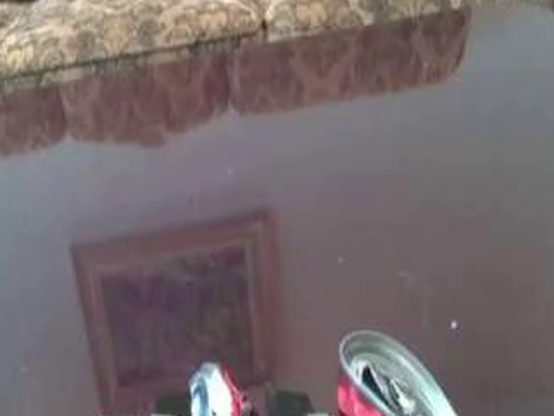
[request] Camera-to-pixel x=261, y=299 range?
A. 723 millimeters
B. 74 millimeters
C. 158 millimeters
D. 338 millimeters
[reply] D. 338 millimeters
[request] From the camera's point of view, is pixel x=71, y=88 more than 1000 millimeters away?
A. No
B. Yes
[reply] A. No
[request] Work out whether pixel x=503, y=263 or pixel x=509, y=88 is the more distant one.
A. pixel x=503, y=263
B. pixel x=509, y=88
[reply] B. pixel x=509, y=88
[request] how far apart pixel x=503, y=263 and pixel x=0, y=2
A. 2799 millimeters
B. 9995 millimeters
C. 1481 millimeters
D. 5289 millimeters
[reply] C. 1481 millimeters
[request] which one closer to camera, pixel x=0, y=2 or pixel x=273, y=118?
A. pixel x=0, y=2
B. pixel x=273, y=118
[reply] B. pixel x=273, y=118
